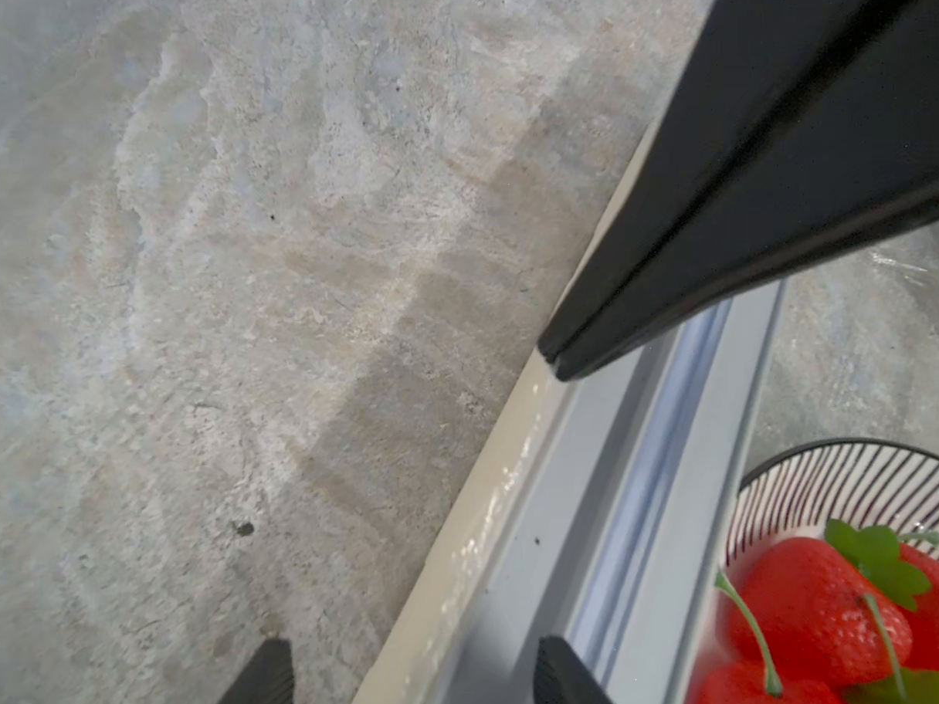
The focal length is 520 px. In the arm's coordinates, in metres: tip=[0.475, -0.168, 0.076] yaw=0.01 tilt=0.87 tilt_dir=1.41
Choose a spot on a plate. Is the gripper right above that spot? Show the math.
Plate: pixel (867, 482)
Going straight down, the gripper lands at: (376, 632)
Offset right in the picture: about 0.164 m
Offset up in the picture: about 0.040 m
Picture right, in the arm's axes = (cos(yaw), sin(yaw)) = (cos(0.01), sin(0.01)) = (1.000, 0.010)
Picture up, in the arm's axes = (-sin(yaw), cos(yaw)) = (-0.010, 1.000)
Move = offset right * picture right + offset up * picture up = 0.164 * (1.000, 0.010) + 0.040 * (-0.010, 1.000) = (0.164, 0.042) m
New position = tip + move = (0.475, -0.168) + (0.164, 0.042) = (0.639, -0.126) m
Length of the move = sqrt(0.164^2 + 0.042^2) = 0.169 m
Lined up (within 0.02 m)? 0.169 >= 0.02, so no
